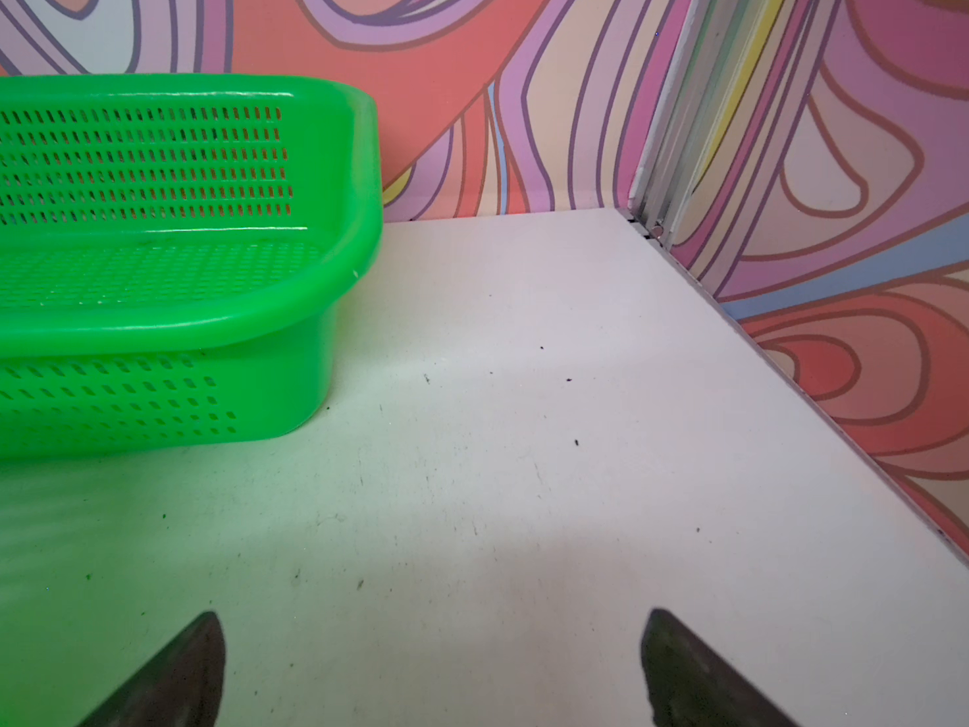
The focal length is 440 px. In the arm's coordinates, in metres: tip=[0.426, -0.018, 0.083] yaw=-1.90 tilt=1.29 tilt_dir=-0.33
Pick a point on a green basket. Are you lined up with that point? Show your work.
Green basket: at (98, 247)
Going straight down, the gripper lands at: (421, 716)
Gap right in the picture ≈ -0.242 m
Gap up in the picture ≈ 0.276 m
Picture right, in the arm's axes = (cos(yaw), sin(yaw)) = (cos(-1.90), sin(-1.90)) = (-0.323, -0.946)
Picture up, in the arm's axes = (-sin(yaw), cos(yaw)) = (0.946, -0.323)
Move = gap right · picture right + gap up · picture up = -0.242 · (-0.323, -0.946) + 0.276 · (0.946, -0.323) = (0.339, 0.140) m
Target = tip + move = (0.426, -0.018) + (0.339, 0.140) = (0.765, 0.122) m
Length of the move = √(0.339² + 0.140²) = 0.367 m
Lined up (within 0.02 m)? 0.367 ≥ 0.02, so no
